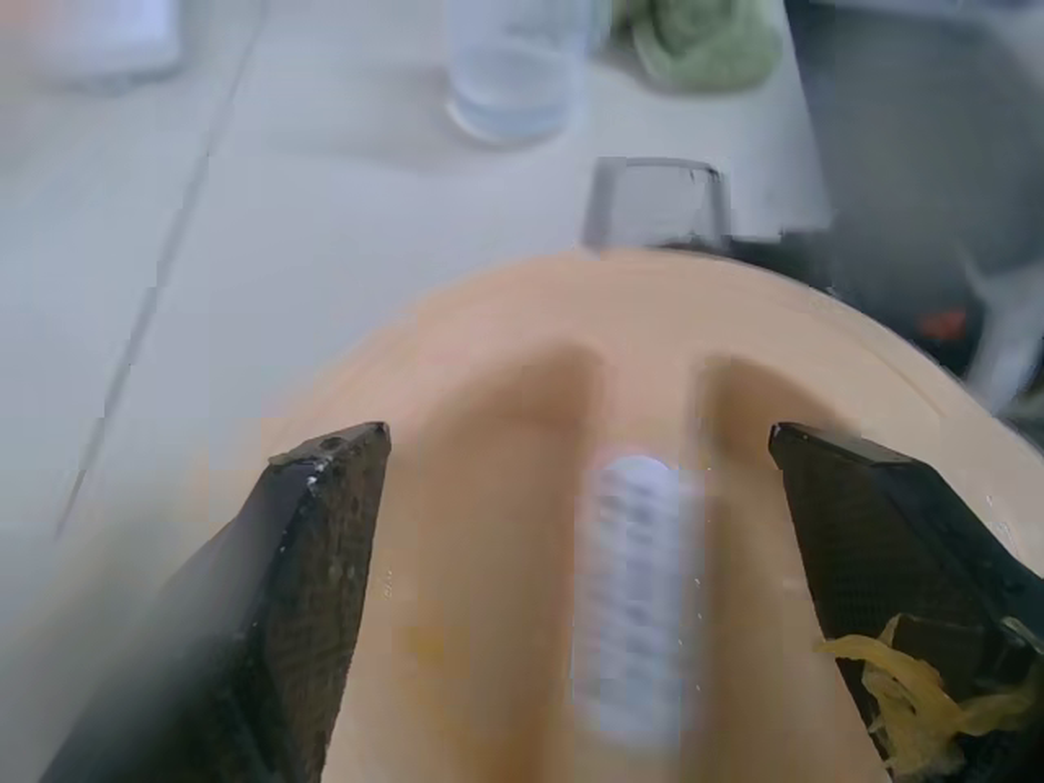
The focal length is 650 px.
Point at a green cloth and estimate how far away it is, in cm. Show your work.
Position in the image: (694, 44)
Endpoints: (635, 45), (780, 45)
Size in pixels = 780 - 635 = 145 px
True size ≈ 9.9 cm
Distance = focal length * true size / size in pixels = 650 * 9.9 / 145 = 44.4 cm
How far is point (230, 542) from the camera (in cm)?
6.4
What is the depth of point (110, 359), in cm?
31.0
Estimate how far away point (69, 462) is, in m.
0.286
